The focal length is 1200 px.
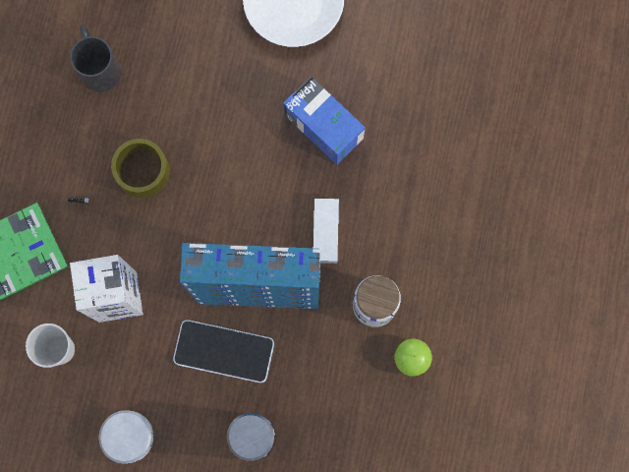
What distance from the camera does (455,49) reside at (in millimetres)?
2090

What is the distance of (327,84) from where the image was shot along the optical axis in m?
2.080

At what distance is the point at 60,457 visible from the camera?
77.77 inches

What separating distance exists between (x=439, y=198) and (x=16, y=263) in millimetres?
722

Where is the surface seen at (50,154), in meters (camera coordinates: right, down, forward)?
(-0.452, -0.139, 2.061)

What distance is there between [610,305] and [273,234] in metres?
0.577

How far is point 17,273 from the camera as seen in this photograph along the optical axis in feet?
6.619

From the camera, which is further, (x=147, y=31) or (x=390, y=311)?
(x=147, y=31)

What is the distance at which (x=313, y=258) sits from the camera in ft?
5.720

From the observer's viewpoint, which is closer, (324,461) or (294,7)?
(324,461)

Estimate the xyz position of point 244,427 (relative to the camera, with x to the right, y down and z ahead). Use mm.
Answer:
(-109, 297, 1874)

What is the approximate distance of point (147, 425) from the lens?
195.2 centimetres

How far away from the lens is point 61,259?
79.58 inches

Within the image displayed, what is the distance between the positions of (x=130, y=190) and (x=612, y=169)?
81.7cm

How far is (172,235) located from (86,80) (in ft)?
0.972

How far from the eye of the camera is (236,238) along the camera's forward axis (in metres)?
2.035
